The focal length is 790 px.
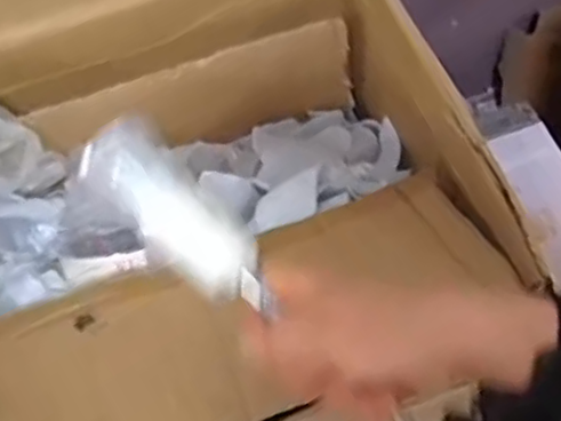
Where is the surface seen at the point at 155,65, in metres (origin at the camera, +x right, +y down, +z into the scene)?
(-0.108, -0.126, 0.688)

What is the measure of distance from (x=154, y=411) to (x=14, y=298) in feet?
0.584

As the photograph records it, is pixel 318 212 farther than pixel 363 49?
No

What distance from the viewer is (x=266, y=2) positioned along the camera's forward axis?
66.7 cm

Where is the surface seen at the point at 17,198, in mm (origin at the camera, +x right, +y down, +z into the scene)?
(-207, -9, 631)

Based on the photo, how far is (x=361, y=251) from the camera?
1.765 feet

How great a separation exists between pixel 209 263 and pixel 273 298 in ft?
0.122

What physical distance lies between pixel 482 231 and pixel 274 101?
238 millimetres

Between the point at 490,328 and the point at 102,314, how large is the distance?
27.7 centimetres

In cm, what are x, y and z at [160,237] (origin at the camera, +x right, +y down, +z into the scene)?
(-6.1, 1.4, 40.6)

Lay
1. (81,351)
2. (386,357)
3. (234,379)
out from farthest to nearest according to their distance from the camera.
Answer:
(81,351), (234,379), (386,357)

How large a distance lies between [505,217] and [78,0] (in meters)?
0.378

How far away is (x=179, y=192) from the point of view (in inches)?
16.06

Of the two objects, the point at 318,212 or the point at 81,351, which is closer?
the point at 81,351

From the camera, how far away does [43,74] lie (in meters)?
0.654

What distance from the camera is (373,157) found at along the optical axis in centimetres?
69.9

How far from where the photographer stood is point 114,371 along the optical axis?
1.623ft

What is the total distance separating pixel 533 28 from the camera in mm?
1158

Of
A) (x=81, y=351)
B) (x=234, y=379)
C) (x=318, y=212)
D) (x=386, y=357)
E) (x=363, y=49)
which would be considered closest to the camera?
(x=386, y=357)

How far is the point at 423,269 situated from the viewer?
0.516m

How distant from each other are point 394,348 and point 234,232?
0.104 meters

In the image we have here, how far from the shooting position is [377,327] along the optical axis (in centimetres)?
35.4

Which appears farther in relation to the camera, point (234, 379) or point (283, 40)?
point (283, 40)
